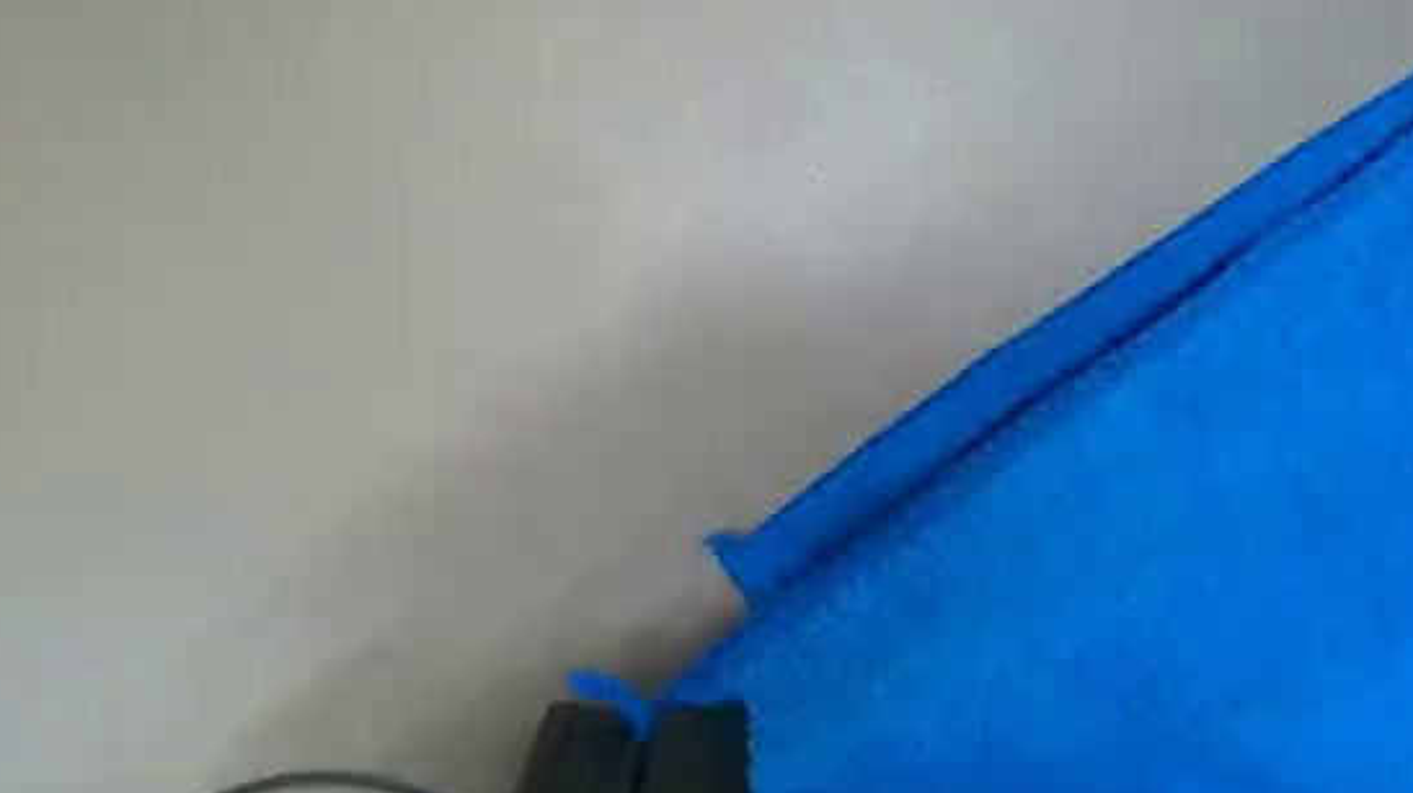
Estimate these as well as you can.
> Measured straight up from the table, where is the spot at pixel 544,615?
0.0 centimeters
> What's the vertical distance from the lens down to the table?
21.0 centimeters
